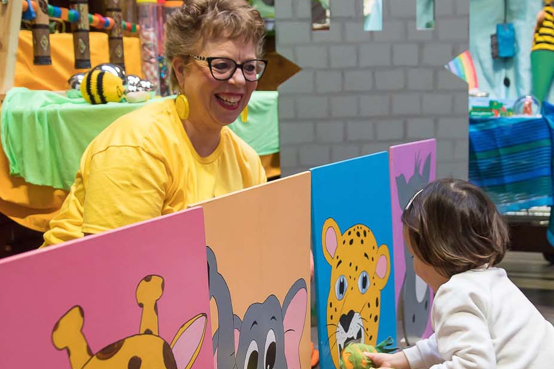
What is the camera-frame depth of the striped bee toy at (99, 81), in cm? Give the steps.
Opposite edges: (79, 86), (124, 86)
Real span across the view ≈ 13.0 cm
Span in pixels = 124 - 79 = 45 px
Focal length ≈ 790 px
Depth = focal length * real span / span in pixels = 790 * 13.0 / 45 = 228.2 cm
